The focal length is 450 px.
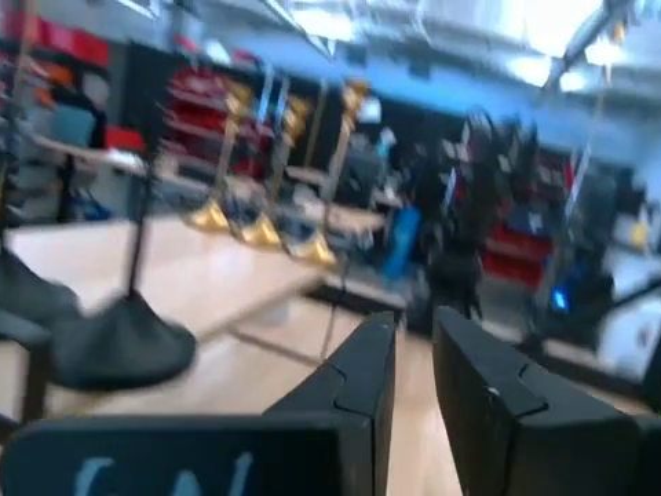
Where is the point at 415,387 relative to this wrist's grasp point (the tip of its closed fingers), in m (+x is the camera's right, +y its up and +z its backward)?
(0.089, -0.161, -0.460)

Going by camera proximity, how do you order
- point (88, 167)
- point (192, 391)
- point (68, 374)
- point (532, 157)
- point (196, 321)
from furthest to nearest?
point (88, 167) > point (532, 157) > point (192, 391) > point (196, 321) > point (68, 374)

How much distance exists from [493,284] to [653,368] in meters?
3.79

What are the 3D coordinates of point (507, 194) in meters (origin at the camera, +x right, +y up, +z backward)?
(0.254, 0.076, -0.618)

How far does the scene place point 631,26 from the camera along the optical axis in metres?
3.48

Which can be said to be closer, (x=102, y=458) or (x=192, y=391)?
(x=102, y=458)

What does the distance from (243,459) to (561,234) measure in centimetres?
448.2

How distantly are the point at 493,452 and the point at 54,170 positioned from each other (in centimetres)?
321.6

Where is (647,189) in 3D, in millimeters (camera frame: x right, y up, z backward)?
(2753, 511, -3591)

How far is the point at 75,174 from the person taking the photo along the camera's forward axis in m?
2.88

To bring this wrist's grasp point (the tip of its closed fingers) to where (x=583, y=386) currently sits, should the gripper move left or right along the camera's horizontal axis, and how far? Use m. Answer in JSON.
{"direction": "right", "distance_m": 0.391}

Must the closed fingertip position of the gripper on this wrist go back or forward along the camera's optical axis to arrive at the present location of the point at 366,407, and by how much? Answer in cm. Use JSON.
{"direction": "back", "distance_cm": 4.6}

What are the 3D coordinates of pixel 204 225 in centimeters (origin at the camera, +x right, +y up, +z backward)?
(-13.8, 2.5, -51.0)

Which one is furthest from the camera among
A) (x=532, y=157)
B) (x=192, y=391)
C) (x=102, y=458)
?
(x=532, y=157)

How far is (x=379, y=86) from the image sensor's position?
4.51 m

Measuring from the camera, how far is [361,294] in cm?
87.2

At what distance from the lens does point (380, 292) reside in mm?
908

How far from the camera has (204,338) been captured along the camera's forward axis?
26.5 cm

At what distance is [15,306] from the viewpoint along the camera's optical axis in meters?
0.22

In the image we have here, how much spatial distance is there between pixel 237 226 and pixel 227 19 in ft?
16.14

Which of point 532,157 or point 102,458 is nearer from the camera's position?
point 102,458

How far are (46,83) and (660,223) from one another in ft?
14.81

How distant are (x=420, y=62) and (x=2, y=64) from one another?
3291 millimetres

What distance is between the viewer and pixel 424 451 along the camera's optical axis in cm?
44.0

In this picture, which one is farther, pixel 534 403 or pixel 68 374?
pixel 68 374

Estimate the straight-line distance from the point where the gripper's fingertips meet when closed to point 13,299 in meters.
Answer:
0.21

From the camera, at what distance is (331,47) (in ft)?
14.86
